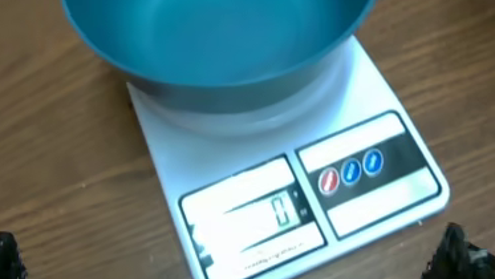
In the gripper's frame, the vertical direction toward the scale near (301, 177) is down.
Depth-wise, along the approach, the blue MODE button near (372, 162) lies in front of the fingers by 0.138 meters.
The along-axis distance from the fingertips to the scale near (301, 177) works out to 0.133 meters.
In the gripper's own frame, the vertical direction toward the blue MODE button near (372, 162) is down.
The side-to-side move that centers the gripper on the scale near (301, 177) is 0.039 meters to the right.
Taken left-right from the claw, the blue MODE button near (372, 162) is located 0.080 meters to the right.
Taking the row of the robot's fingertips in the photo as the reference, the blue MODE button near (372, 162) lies above it.
